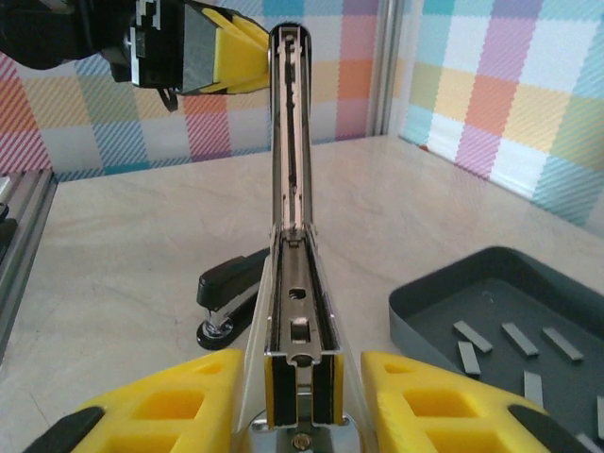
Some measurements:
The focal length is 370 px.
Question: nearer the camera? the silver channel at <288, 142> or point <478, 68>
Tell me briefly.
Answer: Should be the silver channel at <288, 142>.

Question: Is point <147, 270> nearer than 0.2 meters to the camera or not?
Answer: No.

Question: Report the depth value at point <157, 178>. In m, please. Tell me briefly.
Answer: Roughly 0.668 meters from the viewpoint.

